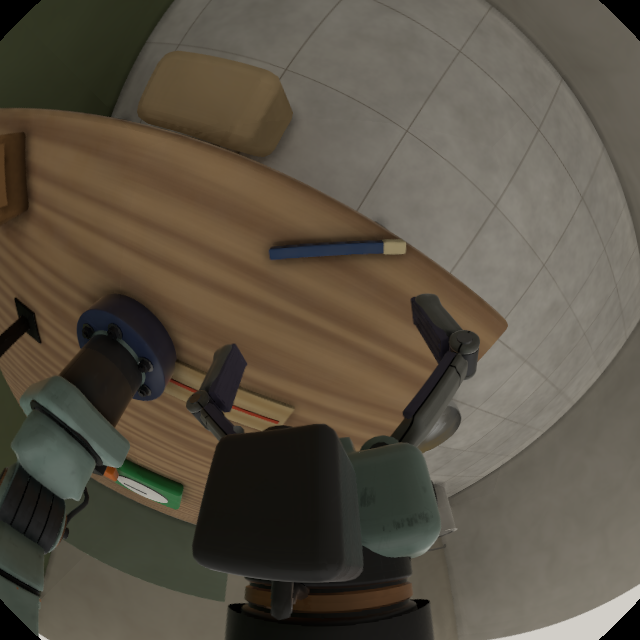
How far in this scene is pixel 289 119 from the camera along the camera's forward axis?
2.127 feet

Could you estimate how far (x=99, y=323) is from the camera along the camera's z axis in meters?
0.248

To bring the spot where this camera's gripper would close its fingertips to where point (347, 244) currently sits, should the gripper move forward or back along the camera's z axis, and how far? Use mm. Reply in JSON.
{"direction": "forward", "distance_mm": 113}

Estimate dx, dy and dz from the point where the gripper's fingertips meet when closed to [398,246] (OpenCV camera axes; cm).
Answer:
(7.7, -8.0, 11.2)

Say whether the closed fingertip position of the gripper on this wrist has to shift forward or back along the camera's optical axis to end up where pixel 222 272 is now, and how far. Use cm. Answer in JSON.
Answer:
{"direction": "forward", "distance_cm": 13.9}

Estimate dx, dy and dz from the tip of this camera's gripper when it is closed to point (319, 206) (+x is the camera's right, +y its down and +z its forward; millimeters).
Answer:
(-2, -117, 104)

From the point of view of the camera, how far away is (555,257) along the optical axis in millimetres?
949

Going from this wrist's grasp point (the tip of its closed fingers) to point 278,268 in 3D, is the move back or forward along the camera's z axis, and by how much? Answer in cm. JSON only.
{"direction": "forward", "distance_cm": 13.8}

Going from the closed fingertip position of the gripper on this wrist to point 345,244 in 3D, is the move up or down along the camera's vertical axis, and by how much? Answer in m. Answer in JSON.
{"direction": "up", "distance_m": 0.080}

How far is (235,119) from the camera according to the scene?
41.1 cm

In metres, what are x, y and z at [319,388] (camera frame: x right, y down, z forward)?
(-0.001, 0.100, 0.364)

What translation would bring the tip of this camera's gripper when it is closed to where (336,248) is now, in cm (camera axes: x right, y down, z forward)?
(1.5, -7.7, 11.5)

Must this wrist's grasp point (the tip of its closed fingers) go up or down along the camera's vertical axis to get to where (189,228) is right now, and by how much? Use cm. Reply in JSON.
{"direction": "up", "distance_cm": 10.5}

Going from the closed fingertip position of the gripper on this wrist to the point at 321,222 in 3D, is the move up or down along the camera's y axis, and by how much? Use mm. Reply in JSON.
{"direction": "up", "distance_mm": 103}

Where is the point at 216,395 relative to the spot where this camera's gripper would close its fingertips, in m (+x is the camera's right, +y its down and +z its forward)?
(-0.047, 0.027, -0.027)

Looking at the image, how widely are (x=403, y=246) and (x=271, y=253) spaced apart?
0.436 ft

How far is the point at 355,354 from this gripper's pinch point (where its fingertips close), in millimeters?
210

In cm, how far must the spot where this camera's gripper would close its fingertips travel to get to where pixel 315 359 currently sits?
21.0
